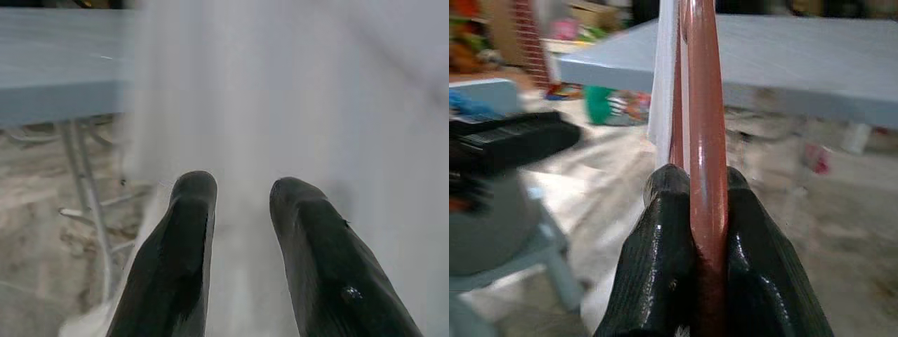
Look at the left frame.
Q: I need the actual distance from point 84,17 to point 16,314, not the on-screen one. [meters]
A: 0.877
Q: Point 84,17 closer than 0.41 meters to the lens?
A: nope
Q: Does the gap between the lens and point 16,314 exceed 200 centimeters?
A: nope
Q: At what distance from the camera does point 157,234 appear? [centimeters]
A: 6.8
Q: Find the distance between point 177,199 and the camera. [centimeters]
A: 8.1
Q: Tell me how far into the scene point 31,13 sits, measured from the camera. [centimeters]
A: 80.0
